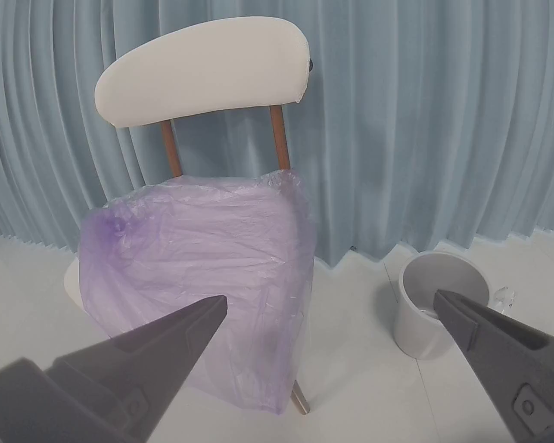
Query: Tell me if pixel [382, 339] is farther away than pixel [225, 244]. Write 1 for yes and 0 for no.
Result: 1
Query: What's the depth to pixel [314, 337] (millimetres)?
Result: Roughly 631 mm.
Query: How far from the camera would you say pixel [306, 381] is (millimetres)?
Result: Roughly 529 mm.
